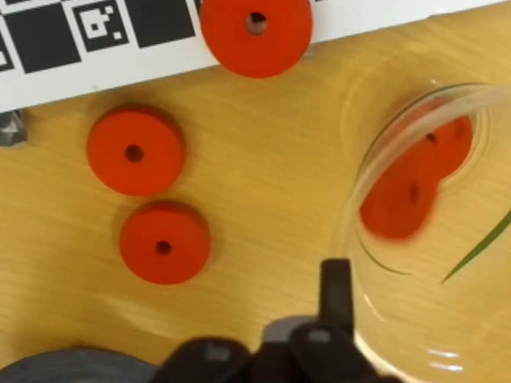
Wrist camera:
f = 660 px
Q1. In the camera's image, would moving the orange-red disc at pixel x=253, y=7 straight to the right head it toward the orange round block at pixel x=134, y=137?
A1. No

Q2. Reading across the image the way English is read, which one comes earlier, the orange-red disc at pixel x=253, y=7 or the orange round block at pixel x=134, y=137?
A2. The orange round block

